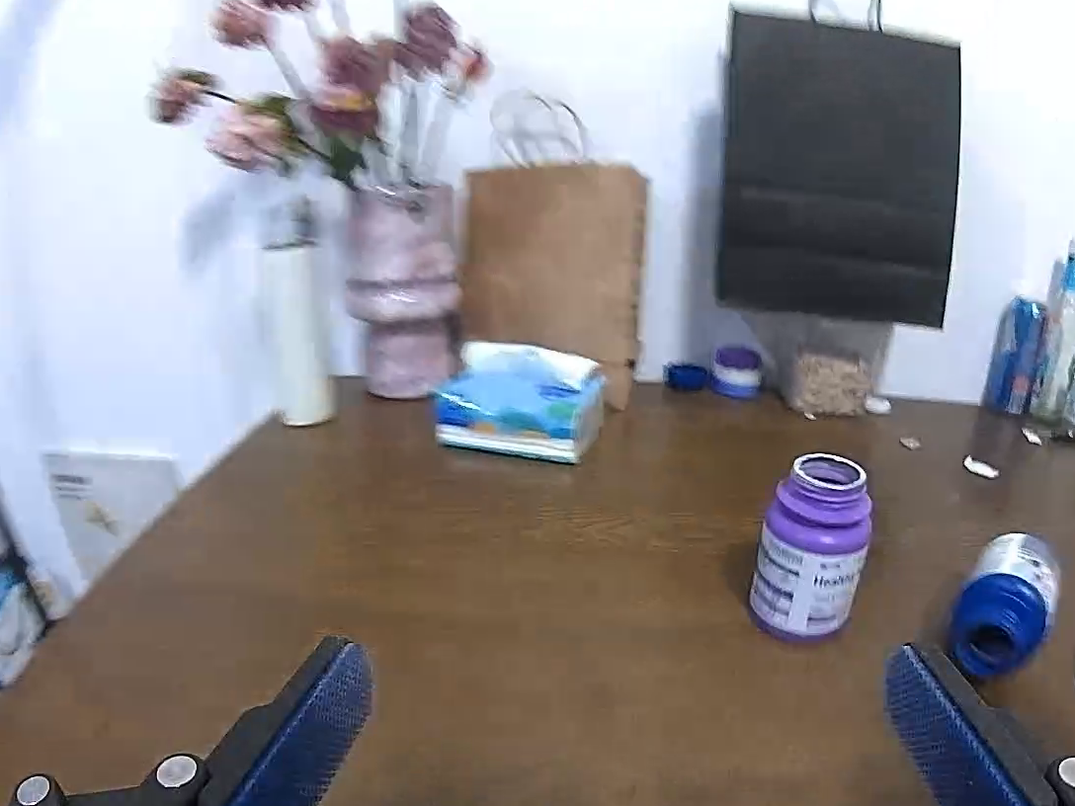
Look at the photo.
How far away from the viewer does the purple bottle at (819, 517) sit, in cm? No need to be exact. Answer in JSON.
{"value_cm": 30}
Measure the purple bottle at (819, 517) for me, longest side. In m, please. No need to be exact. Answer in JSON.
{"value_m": 0.11}
